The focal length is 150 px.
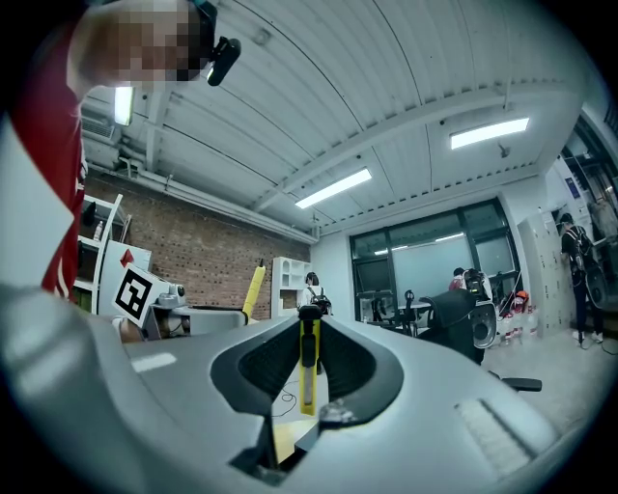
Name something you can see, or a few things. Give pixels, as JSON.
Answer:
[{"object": "slimmer yellow knife", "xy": [307, 355]}]

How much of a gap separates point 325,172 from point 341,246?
76.03 inches

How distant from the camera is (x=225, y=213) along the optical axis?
2.238m

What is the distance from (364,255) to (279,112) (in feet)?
10.538

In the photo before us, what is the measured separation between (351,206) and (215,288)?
2.964 meters

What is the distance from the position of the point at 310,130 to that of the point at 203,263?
2.392 m

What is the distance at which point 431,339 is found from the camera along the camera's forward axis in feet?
1.468

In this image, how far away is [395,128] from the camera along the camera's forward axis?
1109 mm

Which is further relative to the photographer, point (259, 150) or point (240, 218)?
point (240, 218)

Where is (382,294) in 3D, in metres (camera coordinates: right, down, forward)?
(1.514, 1.098, 2.860)

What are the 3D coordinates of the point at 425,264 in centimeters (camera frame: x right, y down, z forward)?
(227.0, 42.1, 248.2)

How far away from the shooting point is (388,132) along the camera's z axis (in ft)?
3.825

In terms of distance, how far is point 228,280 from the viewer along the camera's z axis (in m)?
2.222

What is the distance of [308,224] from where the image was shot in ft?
12.053

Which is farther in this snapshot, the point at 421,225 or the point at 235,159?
the point at 421,225

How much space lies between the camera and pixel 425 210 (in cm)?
244.3

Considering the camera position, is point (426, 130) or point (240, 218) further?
point (240, 218)

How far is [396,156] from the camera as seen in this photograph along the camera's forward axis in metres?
1.652
